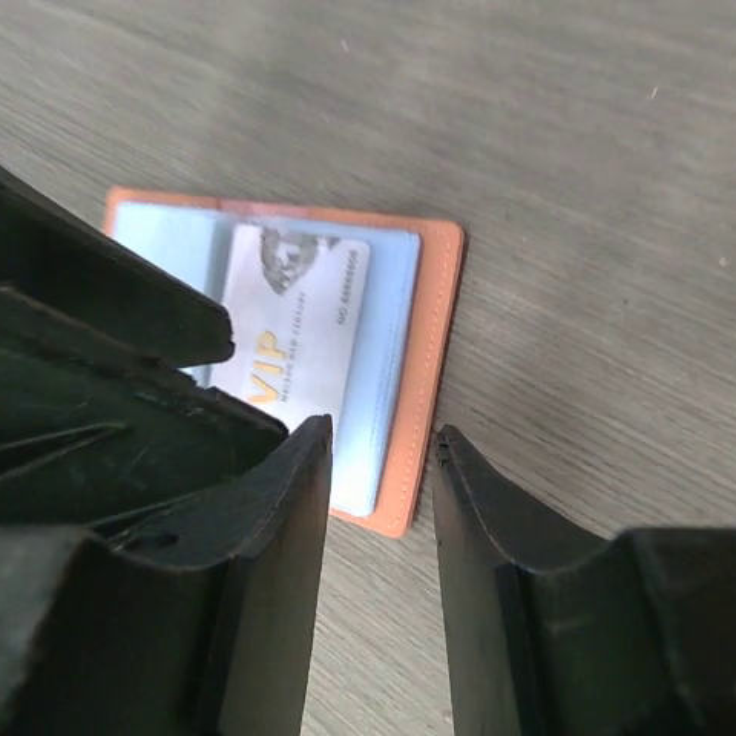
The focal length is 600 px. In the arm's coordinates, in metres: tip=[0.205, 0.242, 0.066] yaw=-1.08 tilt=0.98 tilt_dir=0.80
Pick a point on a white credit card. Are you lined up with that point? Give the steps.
White credit card: pixel (293, 284)
Where the gripper would land if lowered vertically: (446, 429)
Offset right in the image ≈ -0.053 m
Offset up in the image ≈ 0.050 m
Image right, in the arm's axes = (cos(yaw), sin(yaw)) = (cos(-1.08), sin(-1.08)) = (0.471, -0.882)
Image up, in the arm's axes = (-sin(yaw), cos(yaw)) = (0.882, 0.471)
Move = offset right × image right + offset up × image up = -0.053 × (0.471, -0.882) + 0.050 × (0.882, 0.471) = (0.019, 0.070) m
New position = tip + move = (0.205, 0.242) + (0.019, 0.070) = (0.224, 0.312) m
Distance to move = √(0.019² + 0.070²) = 0.073 m
Lined up (within 0.02 m)? 0.073 ≥ 0.02, so no
